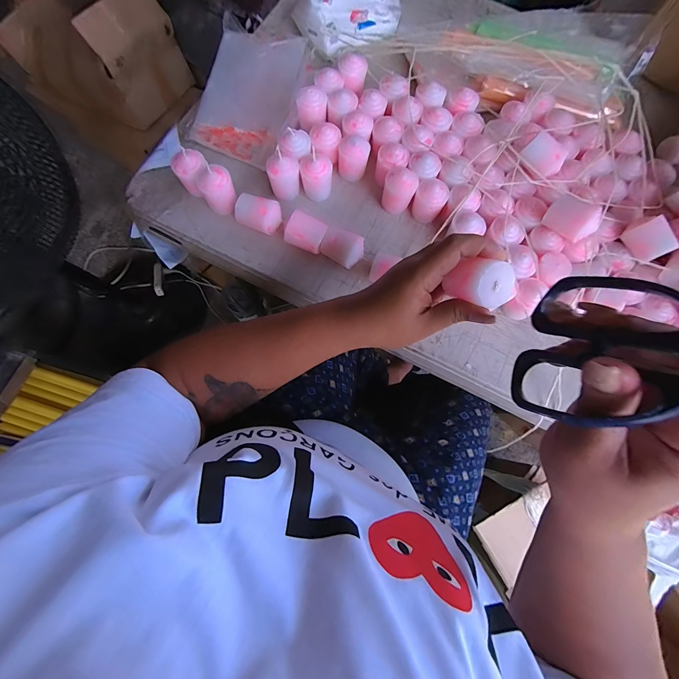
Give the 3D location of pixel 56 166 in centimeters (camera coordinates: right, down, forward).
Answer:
(-50.6, -31.0, 57.9)

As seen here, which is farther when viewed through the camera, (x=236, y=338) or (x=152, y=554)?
(x=236, y=338)

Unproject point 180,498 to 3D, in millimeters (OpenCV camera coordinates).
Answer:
(-87, 86, 176)

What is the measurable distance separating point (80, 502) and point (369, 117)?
45.7cm

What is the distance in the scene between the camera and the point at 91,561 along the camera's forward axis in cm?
14.2

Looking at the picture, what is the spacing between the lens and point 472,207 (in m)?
0.377

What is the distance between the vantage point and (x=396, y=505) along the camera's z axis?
249 mm

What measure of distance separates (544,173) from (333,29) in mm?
354

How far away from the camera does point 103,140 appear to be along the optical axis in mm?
1199

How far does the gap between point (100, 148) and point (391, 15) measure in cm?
124.1

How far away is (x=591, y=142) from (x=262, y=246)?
426 millimetres

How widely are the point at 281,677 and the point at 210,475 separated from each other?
9.8cm

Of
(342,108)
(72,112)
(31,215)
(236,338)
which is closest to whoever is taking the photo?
(236,338)

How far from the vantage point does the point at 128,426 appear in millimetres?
227

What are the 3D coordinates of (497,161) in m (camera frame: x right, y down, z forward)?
(0.188, -0.212, 0.385)

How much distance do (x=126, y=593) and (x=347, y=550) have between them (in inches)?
4.22

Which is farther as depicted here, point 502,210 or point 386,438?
point 386,438

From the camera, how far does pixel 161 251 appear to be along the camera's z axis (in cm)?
45.2

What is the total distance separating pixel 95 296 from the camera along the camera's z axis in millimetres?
1156

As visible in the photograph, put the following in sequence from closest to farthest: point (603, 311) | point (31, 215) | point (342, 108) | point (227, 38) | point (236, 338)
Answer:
point (603, 311), point (236, 338), point (342, 108), point (227, 38), point (31, 215)

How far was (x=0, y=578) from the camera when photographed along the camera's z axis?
13.0 cm

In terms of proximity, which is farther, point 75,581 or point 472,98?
point 472,98

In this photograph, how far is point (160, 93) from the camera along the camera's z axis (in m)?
1.041
